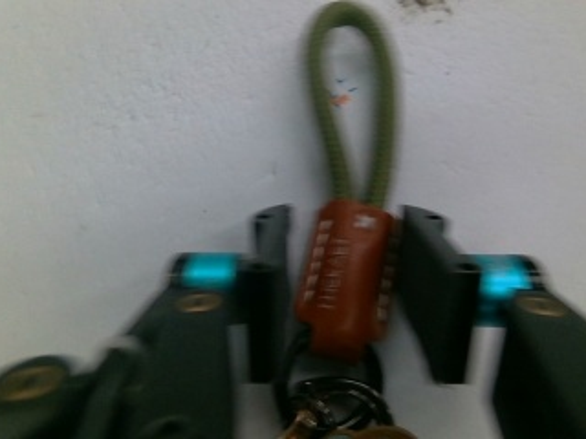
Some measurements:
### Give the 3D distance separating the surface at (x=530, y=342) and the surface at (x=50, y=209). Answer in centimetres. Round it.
13 cm.

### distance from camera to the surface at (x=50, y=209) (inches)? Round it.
5 in.

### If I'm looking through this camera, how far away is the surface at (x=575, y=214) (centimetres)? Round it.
12 cm.

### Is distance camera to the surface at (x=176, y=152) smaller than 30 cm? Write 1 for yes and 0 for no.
1

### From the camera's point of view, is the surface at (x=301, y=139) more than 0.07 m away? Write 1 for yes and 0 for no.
1

